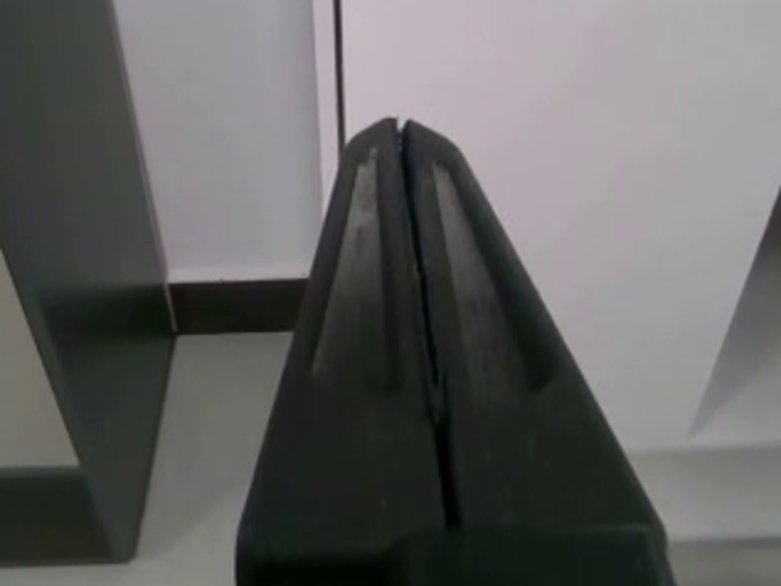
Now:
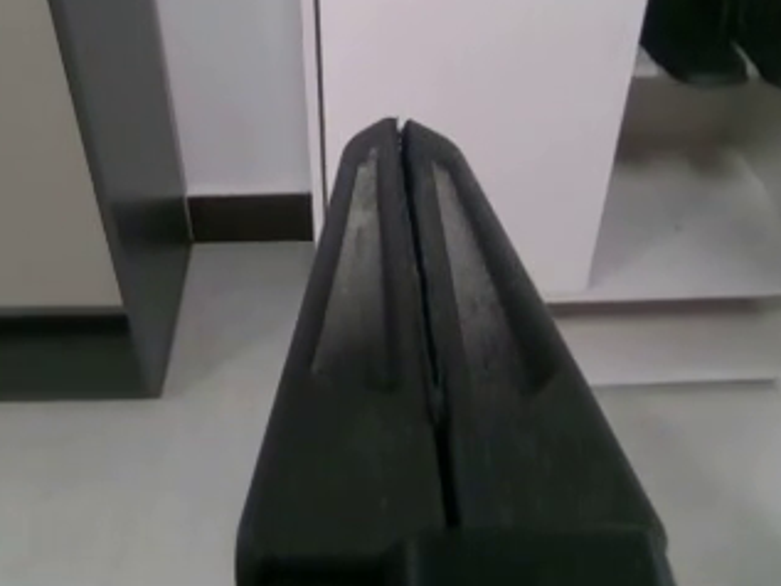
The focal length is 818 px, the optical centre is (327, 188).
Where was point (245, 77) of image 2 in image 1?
[237, 146]
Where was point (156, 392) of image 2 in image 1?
[127, 554]
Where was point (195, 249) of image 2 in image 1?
[181, 344]
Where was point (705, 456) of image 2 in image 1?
out of view
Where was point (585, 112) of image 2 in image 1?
[710, 228]
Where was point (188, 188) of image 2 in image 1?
[169, 272]
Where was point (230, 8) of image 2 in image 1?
[218, 63]
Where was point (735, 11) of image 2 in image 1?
out of view
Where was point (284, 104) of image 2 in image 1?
[286, 177]
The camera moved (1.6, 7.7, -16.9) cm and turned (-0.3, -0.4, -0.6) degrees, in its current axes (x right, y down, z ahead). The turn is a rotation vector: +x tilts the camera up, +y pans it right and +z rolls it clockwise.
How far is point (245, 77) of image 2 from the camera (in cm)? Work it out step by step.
Match in image 1: (237, 146)
Lens distortion: small
Corrected for the turn = (237, 146) rotated by (0.3, 0.4, 0.6) degrees = (243, 141)
Disparity in y = 141 - 77 = 64 px
Pixels from centre = 141 - 188 = -47 px
Depth = (focal length × move down - pixels from centre × move ahead) / disparity = (818 × 7.7 - (-47) × (-16.9)) / 64 = (6298.6 - 794.3) / 64 = 5504.3 / 64 = 86.0 cm
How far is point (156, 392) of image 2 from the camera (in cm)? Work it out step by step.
Match in image 1: (127, 554)
Lens distortion: small
Corrected for the turn = (127, 554) rotated by (0.3, 0.4, 0.6) degrees = (130, 546)
Disparity in y = 546 - 392 = 154 px
Pixels from centre = 546 - 188 = 358 px
Depth = (focal length × move down - pixels from centre × move ahead) / disparity = (818 × 7.7 - 358 × (-16.9)) / 154 = (6298.6 - (-6050.2)) / 154 = 12348.8 / 154 = 80.2 cm
